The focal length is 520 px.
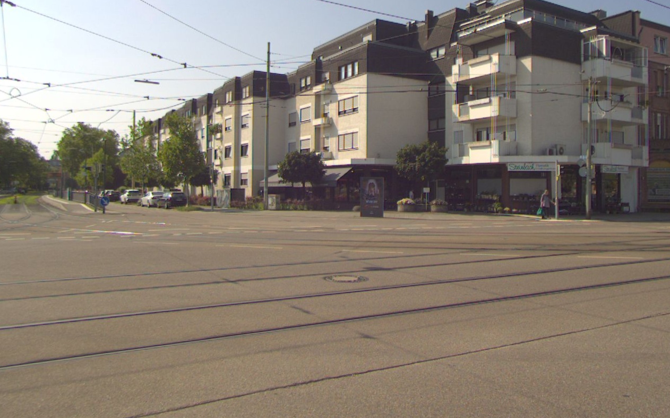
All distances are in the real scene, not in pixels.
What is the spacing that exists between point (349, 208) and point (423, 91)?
13.4 m

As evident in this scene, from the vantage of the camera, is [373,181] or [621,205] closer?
[373,181]

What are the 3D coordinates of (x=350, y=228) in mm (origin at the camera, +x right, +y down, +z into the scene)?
(551, 676, 19145)

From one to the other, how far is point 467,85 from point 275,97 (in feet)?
65.3

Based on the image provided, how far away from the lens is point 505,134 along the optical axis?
3464 centimetres

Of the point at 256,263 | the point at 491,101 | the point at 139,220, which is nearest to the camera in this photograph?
the point at 256,263

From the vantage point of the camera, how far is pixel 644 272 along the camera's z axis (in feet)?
32.7

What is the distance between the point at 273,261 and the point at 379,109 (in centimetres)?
3134

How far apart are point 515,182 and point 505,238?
21320 millimetres

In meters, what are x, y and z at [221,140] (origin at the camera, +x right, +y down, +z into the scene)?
(-12.02, -6.96, 54.66)

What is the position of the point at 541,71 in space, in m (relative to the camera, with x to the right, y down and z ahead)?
(13.70, -8.81, 34.79)

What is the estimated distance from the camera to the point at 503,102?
3447 cm

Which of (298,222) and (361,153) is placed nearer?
(298,222)

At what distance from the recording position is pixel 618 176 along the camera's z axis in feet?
131

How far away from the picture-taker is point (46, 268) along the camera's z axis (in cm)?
899

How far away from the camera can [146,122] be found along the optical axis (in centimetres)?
5582

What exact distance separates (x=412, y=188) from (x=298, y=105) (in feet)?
43.5

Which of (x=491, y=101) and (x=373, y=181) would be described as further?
(x=491, y=101)

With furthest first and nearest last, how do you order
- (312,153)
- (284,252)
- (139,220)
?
(312,153) > (139,220) > (284,252)

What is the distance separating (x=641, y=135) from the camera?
124 ft

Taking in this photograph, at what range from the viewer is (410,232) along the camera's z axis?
686 inches

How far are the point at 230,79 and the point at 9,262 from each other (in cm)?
4458

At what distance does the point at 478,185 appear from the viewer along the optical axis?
37639 millimetres
